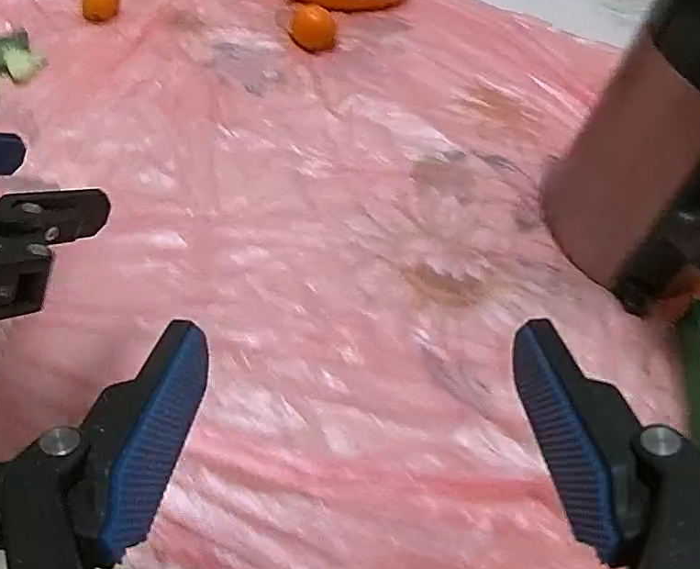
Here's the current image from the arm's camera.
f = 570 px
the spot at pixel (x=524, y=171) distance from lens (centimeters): 40.8
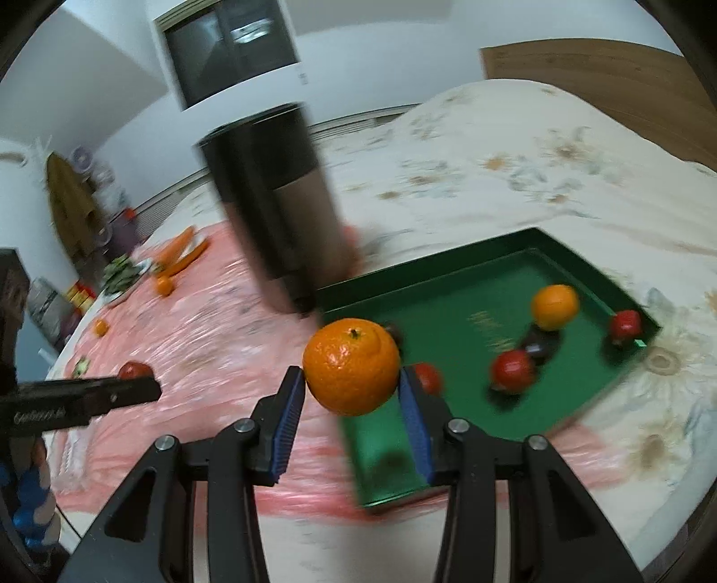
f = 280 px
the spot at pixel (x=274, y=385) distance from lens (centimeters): 22.9
